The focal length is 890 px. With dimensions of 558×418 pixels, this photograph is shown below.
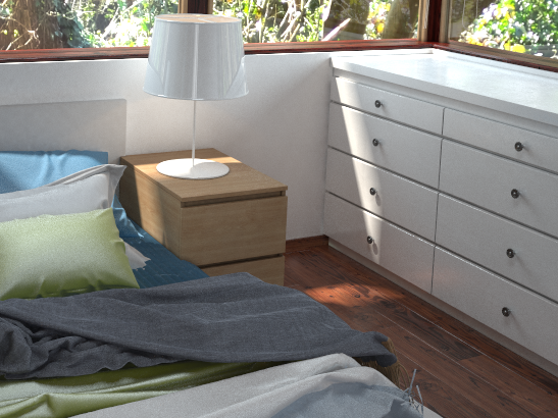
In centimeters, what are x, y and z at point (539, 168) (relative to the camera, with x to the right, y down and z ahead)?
(87, -14, 310)

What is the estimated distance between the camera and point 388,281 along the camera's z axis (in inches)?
154

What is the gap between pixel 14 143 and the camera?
3.33 metres

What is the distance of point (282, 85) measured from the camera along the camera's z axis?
3.92m

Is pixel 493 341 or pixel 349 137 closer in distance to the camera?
pixel 493 341

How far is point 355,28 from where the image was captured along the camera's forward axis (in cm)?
421

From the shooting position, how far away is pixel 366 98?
382 cm

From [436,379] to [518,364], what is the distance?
1.11 feet

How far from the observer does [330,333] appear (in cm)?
238

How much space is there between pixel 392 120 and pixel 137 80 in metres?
1.07

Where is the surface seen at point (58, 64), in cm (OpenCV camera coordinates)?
(-85, -55, 337)

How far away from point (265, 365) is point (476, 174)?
4.35 ft

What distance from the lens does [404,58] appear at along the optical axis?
4.09m

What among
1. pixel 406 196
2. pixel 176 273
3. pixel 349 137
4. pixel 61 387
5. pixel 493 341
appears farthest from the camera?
pixel 349 137

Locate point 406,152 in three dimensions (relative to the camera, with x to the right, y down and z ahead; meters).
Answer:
(0.51, -0.23, 3.65)

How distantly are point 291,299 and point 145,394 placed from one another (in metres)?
0.54

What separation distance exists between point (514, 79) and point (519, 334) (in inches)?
40.3

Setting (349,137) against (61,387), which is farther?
(349,137)

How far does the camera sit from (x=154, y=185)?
3.30 metres

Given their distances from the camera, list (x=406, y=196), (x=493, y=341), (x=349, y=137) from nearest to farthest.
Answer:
(x=493, y=341), (x=406, y=196), (x=349, y=137)

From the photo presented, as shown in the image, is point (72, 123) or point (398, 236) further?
point (398, 236)

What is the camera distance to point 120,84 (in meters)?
3.52

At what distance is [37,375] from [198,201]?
3.73 ft
